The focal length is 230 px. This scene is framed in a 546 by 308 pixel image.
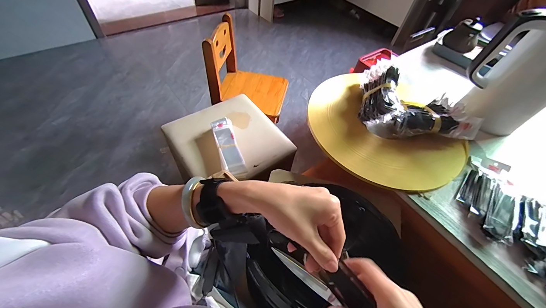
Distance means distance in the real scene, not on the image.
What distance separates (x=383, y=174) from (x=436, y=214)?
0.120 metres

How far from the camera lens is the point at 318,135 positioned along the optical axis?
0.536m

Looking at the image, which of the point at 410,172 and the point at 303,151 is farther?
the point at 303,151

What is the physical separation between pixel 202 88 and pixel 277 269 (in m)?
1.328

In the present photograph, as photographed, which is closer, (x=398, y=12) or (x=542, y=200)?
(x=542, y=200)

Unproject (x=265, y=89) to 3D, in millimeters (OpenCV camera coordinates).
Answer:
(-33, -297, 1066)

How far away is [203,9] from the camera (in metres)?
2.121

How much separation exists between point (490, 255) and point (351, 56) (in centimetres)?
170.6

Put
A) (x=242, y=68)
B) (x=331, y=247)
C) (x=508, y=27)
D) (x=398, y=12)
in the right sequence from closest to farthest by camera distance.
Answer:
(x=331, y=247), (x=508, y=27), (x=242, y=68), (x=398, y=12)

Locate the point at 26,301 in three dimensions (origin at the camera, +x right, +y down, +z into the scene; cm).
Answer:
(-16.9, 10.1, 15.9)

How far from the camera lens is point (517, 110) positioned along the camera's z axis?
558mm

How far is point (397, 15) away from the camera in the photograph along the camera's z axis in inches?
73.48

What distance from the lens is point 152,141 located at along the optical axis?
1124mm

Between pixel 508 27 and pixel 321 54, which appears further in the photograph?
pixel 321 54

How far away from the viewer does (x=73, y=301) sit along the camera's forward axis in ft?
0.611

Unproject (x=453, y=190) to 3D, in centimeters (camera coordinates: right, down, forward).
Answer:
(38.1, 7.6, 48.8)

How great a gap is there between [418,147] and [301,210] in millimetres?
443

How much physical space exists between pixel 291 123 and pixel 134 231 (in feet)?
3.713

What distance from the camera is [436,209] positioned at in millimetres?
461

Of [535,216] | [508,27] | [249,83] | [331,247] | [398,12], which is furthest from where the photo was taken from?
[398,12]

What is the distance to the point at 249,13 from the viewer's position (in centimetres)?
222.1

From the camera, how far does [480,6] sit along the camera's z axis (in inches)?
49.61

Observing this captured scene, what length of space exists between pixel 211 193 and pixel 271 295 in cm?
25.1
